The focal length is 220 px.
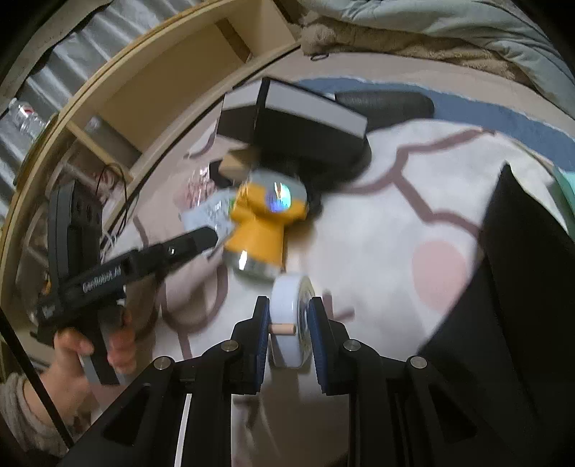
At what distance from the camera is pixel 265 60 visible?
50.0 centimetres

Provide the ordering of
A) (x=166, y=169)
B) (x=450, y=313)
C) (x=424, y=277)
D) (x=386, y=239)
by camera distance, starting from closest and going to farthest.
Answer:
(x=450, y=313), (x=424, y=277), (x=386, y=239), (x=166, y=169)

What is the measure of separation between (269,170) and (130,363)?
0.649 ft

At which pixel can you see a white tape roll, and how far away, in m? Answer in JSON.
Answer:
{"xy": [286, 302], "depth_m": 0.110}

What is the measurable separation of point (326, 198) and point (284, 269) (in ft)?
0.225

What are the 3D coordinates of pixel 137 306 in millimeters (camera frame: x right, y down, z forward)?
(-184, 73, 216)

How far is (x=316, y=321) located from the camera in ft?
0.322

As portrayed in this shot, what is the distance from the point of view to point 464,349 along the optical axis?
73mm

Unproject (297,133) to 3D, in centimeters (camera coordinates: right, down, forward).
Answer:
(0.5, -7.6, 13.5)

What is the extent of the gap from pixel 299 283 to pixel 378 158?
135mm

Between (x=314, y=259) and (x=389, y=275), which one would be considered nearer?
(x=389, y=275)

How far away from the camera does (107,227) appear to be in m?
0.397

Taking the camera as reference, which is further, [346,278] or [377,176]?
[377,176]

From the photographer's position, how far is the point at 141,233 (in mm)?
272

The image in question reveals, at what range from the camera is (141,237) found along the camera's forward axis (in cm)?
26.9

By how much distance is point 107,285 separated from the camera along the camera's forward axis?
0.336ft

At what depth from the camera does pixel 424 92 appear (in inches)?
7.52

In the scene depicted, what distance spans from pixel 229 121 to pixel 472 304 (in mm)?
211
